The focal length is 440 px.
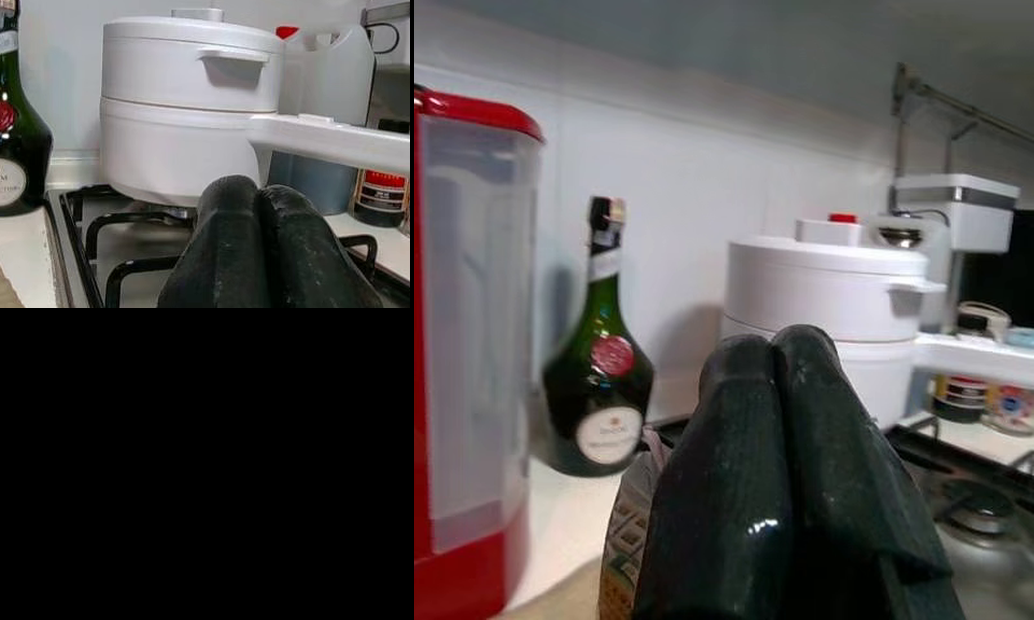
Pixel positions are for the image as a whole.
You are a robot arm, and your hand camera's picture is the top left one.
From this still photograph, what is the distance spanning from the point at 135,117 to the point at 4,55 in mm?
176

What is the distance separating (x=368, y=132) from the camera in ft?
1.16

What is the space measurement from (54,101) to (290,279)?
1.773 ft

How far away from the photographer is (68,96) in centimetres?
56.1

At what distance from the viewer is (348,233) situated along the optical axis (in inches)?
20.39

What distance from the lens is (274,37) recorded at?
15.88 inches

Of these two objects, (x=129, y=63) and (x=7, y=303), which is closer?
(x=7, y=303)

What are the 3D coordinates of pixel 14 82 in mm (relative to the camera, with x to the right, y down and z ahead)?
(-201, -75, 466)

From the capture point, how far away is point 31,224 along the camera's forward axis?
1.480ft

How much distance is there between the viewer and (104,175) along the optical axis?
0.43 metres

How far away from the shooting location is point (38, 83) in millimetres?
547

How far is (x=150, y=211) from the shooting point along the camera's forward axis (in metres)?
0.39

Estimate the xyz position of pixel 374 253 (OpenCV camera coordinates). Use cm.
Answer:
(14.8, 8.7, 37.5)

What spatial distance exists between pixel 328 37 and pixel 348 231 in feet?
0.81

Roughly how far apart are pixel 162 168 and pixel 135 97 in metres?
0.07

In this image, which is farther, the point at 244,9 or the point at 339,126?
the point at 244,9

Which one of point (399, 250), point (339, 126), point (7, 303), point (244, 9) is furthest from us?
point (244, 9)

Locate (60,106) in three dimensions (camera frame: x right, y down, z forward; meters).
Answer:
(-0.183, -0.061, 0.560)

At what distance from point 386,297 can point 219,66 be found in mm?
235

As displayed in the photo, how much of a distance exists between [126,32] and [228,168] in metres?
0.15

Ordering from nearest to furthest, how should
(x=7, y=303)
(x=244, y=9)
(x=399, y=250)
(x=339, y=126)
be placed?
(x=7, y=303), (x=339, y=126), (x=399, y=250), (x=244, y=9)

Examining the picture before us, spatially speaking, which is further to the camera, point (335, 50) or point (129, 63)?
point (335, 50)

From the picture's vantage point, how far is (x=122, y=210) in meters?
0.48
